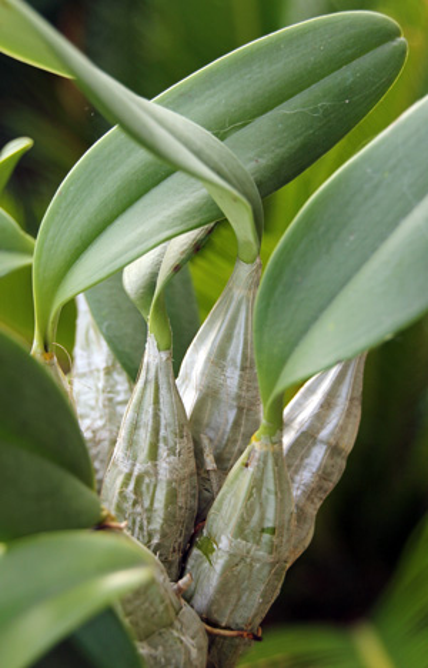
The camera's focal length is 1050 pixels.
From the look of it, the leaf midrib seen at (x=177, y=171) is 358 mm from the camera.
The estimated width of the leaf midrib seen at (x=177, y=171) is 47 mm.
The physical width of the silvery pseudobulb sheath seen at (x=223, y=383) comes out to 28 mm.
